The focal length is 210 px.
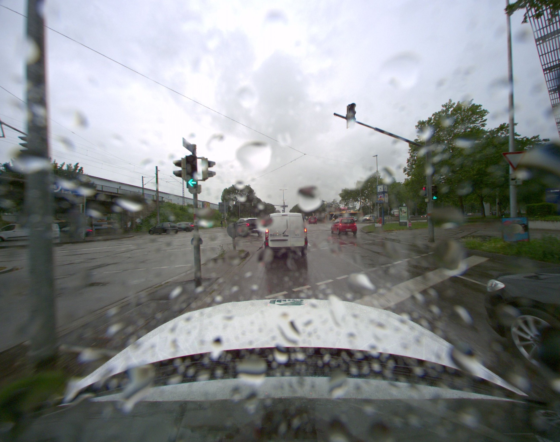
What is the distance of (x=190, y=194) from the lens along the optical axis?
5.41 meters

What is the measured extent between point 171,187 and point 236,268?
2.97 m

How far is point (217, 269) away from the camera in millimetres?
6336

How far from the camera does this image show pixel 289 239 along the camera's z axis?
790cm

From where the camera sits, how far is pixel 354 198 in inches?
2860

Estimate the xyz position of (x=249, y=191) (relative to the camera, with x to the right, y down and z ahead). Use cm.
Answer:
(-1083, -878, 6528)

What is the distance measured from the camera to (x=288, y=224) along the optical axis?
7936mm

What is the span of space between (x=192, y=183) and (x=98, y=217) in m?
40.2

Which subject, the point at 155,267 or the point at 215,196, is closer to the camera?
the point at 215,196

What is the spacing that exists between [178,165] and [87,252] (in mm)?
11139

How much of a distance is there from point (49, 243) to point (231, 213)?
66.4 metres

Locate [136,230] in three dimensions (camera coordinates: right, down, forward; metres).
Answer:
(-26.42, 1.86, 37.59)

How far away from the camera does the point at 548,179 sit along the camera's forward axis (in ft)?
163

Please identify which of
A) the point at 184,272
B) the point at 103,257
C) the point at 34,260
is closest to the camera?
the point at 34,260

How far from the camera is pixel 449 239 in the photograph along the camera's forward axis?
1189 centimetres

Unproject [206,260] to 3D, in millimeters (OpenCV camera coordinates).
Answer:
(-2021, 1049, 5485)

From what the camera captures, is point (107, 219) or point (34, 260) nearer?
point (34, 260)

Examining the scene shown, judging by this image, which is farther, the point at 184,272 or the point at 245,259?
the point at 245,259

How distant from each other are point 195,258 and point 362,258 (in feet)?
18.4

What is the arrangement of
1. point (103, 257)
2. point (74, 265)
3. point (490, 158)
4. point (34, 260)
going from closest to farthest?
point (34, 260) → point (74, 265) → point (103, 257) → point (490, 158)

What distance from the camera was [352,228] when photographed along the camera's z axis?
17.5 metres

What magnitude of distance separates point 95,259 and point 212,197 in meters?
7.77

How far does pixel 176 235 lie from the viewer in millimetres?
5376
